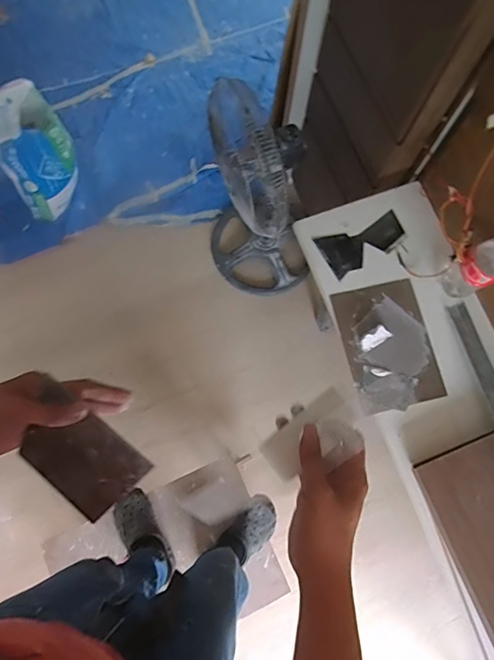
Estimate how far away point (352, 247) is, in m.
1.26
